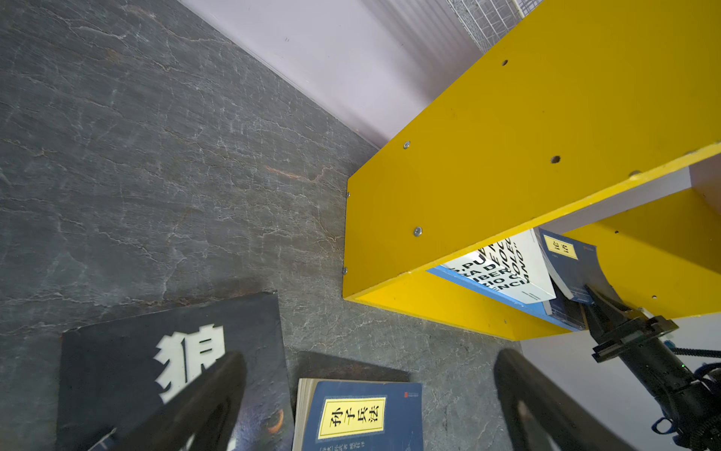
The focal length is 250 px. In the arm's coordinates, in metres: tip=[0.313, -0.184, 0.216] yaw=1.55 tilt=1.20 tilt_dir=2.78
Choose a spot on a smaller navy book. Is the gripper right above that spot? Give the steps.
Smaller navy book: pixel (349, 414)
Where the gripper would land: (209, 396)
Error right in the image ≈ 0.126 m
Error up in the image ≈ -0.013 m
Image right, in the arm's axes = (cos(yaw), sin(yaw)) = (cos(1.55), sin(1.55)) = (0.021, 1.000)
Image up, in the arm's axes = (-sin(yaw), cos(yaw)) = (-1.000, 0.021)
Move = error right * image right + error up * image up = 0.126 * (0.021, 1.000) + (-0.013) * (-1.000, 0.021) = (0.016, 0.126) m
Target = tip + move = (0.313, -0.184) + (0.016, 0.126) = (0.329, -0.058) m
Distance to move = sqrt(0.016^2 + 0.126^2) = 0.127 m
Lined up (within 0.02 m)? 0.127 >= 0.02, so no
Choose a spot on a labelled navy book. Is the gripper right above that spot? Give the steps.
Labelled navy book: pixel (131, 360)
Where the gripper would land: (209, 396)
Error right in the image ≈ -0.063 m
Error up in the image ≈ 0.019 m
Image right, in the arm's axes = (cos(yaw), sin(yaw)) = (cos(1.55), sin(1.55)) = (0.021, 1.000)
Image up, in the arm's axes = (-sin(yaw), cos(yaw)) = (-1.000, 0.021)
Move = error right * image right + error up * image up = -0.063 * (0.021, 1.000) + 0.019 * (-1.000, 0.021) = (-0.020, -0.063) m
Target = tip + move = (0.313, -0.184) + (-0.020, -0.063) = (0.293, -0.247) m
Distance to move = sqrt((-0.020)^2 + (-0.063)^2) = 0.066 m
Lined up (within 0.02 m)? 0.066 >= 0.02, so no
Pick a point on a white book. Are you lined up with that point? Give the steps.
White book: pixel (507, 265)
Where the gripper would land: (209, 396)
Error right in the image ≈ 0.215 m
Error up in the image ≈ 0.109 m
Image right, in the arm's axes = (cos(yaw), sin(yaw)) = (cos(1.55), sin(1.55)) = (0.021, 1.000)
Image up, in the arm's axes = (-sin(yaw), cos(yaw)) = (-1.000, 0.021)
Move = error right * image right + error up * image up = 0.215 * (0.021, 1.000) + 0.109 * (-1.000, 0.021) = (-0.104, 0.217) m
Target = tip + move = (0.313, -0.184) + (-0.104, 0.217) = (0.209, 0.033) m
Distance to move = sqrt((-0.104)^2 + 0.217^2) = 0.241 m
Lined up (within 0.02 m)? 0.241 >= 0.02, so no
